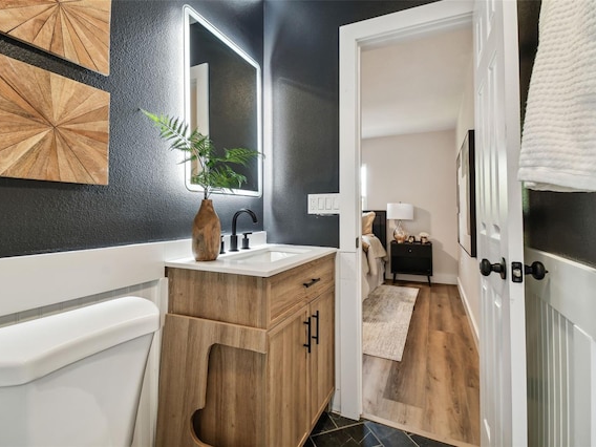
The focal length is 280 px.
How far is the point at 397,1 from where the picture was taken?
1.53 metres

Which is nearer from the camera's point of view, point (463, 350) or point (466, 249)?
point (463, 350)

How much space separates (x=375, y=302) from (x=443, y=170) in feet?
8.50

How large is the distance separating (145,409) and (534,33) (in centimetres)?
201

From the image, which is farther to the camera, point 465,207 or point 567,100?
point 465,207

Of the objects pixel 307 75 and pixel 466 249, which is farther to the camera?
pixel 466 249

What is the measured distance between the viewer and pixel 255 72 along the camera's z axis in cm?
182

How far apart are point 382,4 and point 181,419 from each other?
222 centimetres

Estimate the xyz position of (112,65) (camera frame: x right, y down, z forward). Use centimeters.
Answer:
(-67, -58, 104)

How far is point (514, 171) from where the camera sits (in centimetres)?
78

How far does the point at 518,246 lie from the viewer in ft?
2.59

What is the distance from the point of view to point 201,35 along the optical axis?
144cm

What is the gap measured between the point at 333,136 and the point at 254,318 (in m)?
1.14

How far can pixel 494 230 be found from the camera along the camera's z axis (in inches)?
38.9

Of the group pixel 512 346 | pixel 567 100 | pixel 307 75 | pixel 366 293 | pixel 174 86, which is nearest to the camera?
pixel 567 100

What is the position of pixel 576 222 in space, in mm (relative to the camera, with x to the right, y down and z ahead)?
(739, -1, 732)

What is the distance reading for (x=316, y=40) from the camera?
1728mm

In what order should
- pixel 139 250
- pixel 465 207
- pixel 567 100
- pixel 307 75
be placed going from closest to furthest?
pixel 567 100 → pixel 139 250 → pixel 307 75 → pixel 465 207

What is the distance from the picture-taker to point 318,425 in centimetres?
150

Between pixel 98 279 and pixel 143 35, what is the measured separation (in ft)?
3.19

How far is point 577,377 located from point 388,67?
9.08 ft

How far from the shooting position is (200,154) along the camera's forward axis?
4.09ft

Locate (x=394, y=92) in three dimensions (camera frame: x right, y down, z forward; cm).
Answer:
(112, -152, 325)
